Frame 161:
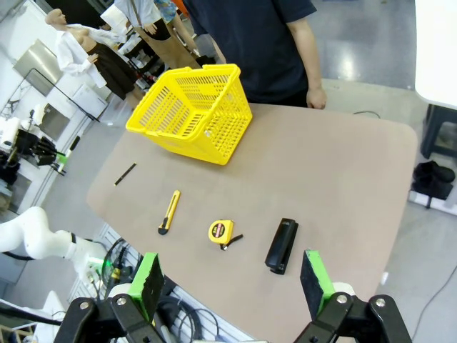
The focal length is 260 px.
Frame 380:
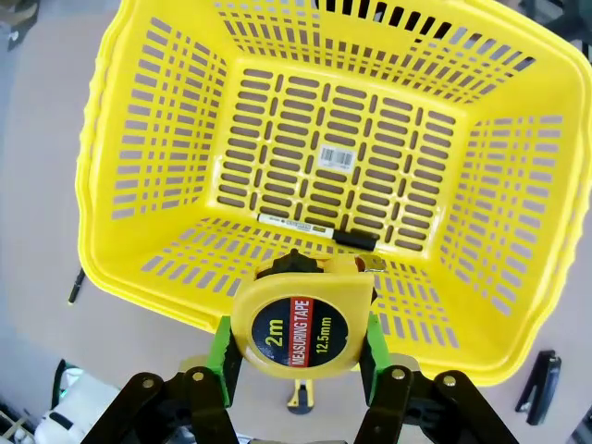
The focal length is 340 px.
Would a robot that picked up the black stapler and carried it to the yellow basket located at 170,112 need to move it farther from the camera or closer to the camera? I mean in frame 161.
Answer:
Farther
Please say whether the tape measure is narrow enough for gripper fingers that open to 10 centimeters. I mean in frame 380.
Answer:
Yes
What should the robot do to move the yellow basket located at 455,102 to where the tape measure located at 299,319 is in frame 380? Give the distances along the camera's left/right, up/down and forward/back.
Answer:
17.2 centimeters to the left, 17.1 centimeters down, 20.3 centimeters back
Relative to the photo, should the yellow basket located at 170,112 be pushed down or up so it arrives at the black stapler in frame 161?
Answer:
Down
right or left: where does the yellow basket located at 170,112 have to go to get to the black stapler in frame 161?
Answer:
Right
